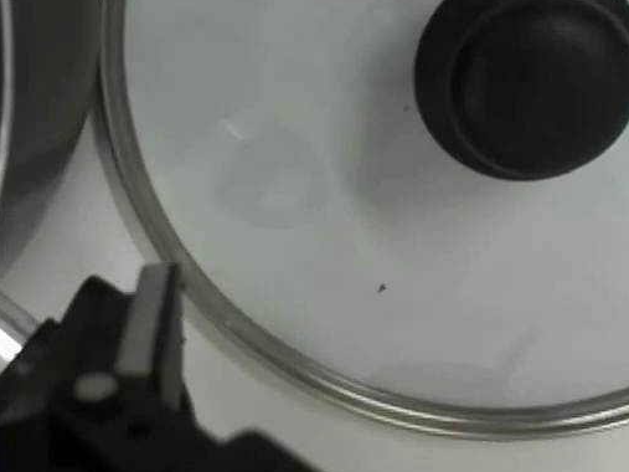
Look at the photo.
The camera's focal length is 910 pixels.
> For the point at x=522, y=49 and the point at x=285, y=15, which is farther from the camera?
The point at x=285, y=15 is farther.
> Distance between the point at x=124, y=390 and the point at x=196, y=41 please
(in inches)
The distance is about 7.2 inches.
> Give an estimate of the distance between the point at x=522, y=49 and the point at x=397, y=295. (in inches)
About 4.2 inches, straight-line.
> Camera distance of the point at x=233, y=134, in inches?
It's about 11.4 inches away.
